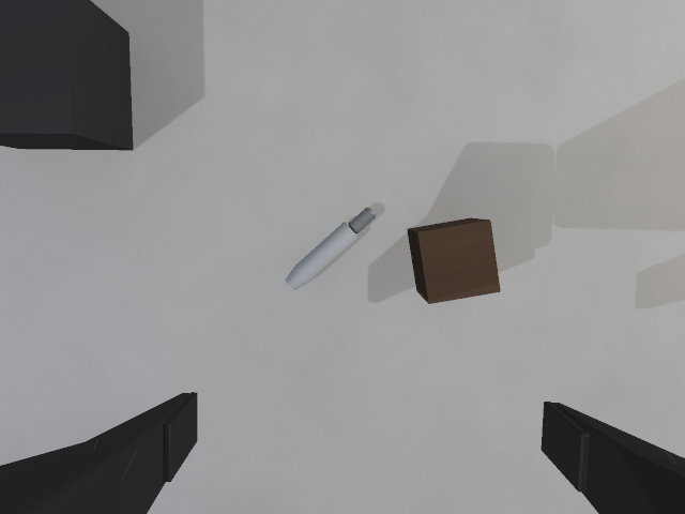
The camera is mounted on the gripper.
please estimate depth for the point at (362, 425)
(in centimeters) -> about 20.6 centimetres
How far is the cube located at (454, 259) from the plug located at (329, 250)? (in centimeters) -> about 4.8 centimetres
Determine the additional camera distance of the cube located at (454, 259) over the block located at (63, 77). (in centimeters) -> about 2.6 centimetres
